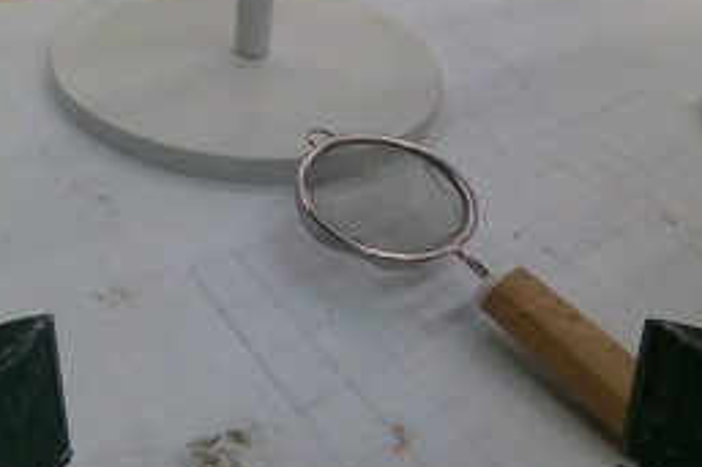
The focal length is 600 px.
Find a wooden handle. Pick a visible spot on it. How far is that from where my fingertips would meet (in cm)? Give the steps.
Where the fingertips would meet: pixel (334, 347), depth ≈ 11.4 cm
Wooden handle: pixel (550, 329), depth ≈ 18.8 cm
Ahead = object depth - fingertip depth = 18.8 - 11.4 = 7.4 cm
Right of the fingertips ≈ 7.5 cm
Down from the fingertips ≈ -0.1 cm
Straight-line distance = √(ahead² + right² + down²) = √(7.4² + 7.5² + (-0.1)²) = 10.5 cm
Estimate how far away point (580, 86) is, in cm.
35.7
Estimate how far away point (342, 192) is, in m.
0.26
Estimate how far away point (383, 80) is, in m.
0.31
